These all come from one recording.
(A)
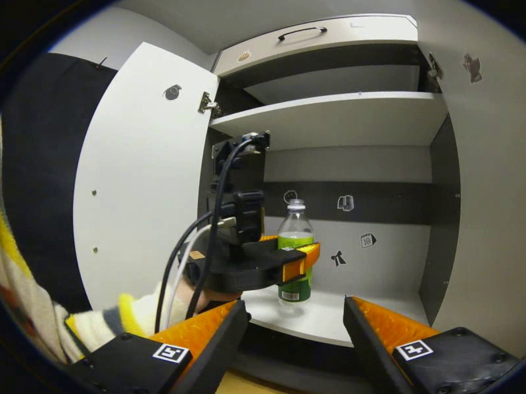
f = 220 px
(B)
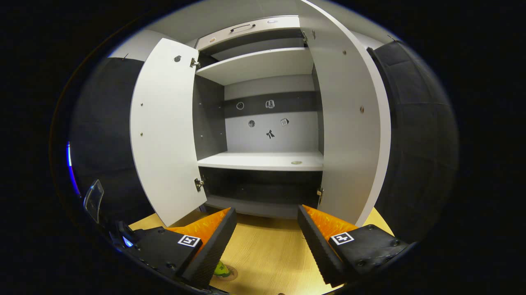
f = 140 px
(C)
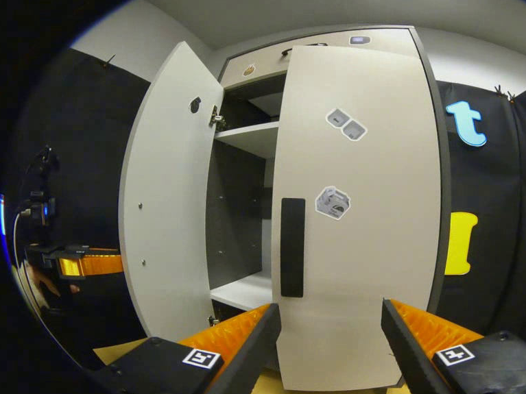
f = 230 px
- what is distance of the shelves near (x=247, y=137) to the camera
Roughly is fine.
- 51 cm
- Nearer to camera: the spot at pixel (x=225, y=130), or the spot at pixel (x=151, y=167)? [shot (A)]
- the spot at pixel (x=151, y=167)
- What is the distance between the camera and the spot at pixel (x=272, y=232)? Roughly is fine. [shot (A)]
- 58 cm
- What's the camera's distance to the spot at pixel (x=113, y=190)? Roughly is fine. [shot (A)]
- 28 cm
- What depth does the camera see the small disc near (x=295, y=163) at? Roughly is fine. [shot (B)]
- 40 cm
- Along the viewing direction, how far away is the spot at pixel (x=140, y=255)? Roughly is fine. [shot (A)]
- 31 cm
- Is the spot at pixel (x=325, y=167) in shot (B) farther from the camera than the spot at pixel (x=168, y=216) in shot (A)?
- no
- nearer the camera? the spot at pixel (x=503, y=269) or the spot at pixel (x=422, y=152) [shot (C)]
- the spot at pixel (x=422, y=152)
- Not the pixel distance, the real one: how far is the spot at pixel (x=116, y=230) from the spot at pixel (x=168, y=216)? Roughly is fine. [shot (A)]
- 11 cm
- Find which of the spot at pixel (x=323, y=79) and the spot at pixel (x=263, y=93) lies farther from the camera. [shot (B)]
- the spot at pixel (x=263, y=93)
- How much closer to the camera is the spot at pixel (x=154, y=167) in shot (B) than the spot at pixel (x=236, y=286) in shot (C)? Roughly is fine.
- 26 cm
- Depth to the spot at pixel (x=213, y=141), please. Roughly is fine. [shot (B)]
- 58 cm
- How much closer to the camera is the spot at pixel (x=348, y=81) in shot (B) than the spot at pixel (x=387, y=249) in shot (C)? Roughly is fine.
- 13 cm
